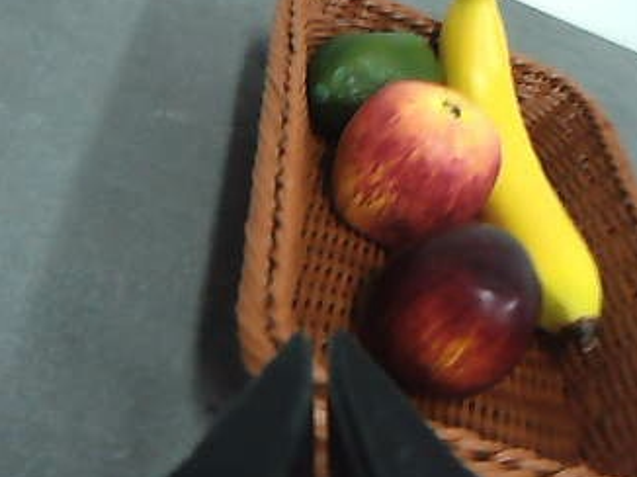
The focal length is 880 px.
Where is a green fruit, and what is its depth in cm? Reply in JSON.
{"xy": [368, 71], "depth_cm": 42.0}
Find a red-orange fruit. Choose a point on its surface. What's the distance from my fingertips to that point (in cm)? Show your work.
Where the fingertips would meet: pixel (329, 359), depth ~ 12.3 cm
Red-orange fruit: pixel (413, 159), depth ~ 36.1 cm
Forward = object depth - fingertip depth = 36.1 - 12.3 = 23.8 cm
Right of the fingertips ~ 3.6 cm
Down from the fingertips ~ -2.4 cm
Straight-line distance = sqrt(forward**2 + right**2 + down**2) = sqrt(23.8**2 + 3.6**2 + (-2.4)**2) = 24.2 cm
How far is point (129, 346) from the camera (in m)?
0.308
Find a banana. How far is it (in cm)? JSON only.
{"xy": [514, 155], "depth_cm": 42.6}
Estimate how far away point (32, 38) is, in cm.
42.3
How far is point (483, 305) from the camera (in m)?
0.308
